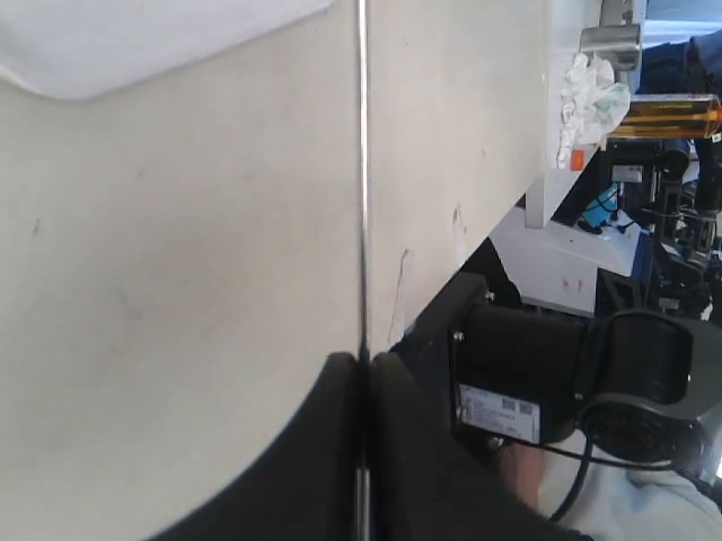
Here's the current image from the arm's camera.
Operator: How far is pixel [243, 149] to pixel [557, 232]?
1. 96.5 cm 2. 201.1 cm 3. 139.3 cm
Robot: 3
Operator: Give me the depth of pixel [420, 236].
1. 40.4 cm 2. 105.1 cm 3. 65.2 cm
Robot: 1
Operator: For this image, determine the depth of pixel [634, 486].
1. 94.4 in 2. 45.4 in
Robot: 2
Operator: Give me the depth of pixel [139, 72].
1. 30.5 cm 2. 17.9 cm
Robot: 2
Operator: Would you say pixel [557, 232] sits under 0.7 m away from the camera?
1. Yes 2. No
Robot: 2
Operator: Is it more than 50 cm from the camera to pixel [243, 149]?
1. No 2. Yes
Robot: 1
